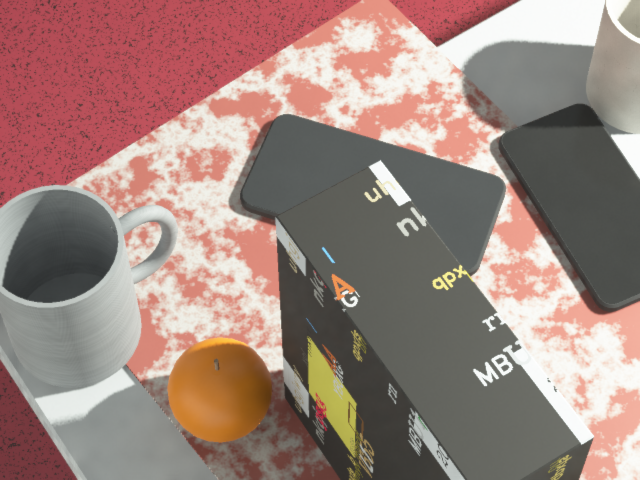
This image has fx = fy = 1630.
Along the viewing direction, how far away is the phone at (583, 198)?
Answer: around 104.3 cm
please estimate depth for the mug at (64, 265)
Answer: around 101.1 cm
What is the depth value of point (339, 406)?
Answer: around 87.1 cm
